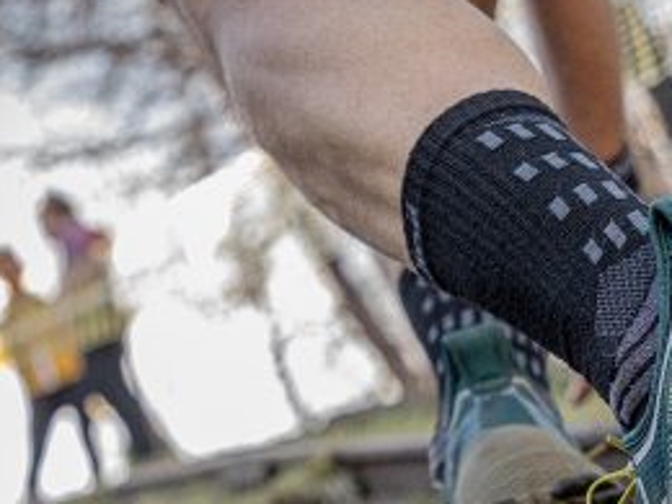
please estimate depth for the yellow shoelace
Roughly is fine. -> 114cm from the camera.
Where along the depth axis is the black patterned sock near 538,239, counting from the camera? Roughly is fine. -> Around 94cm.
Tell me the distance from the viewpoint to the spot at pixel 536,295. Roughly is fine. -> Around 95cm.
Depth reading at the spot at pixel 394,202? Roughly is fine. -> 97cm from the camera.
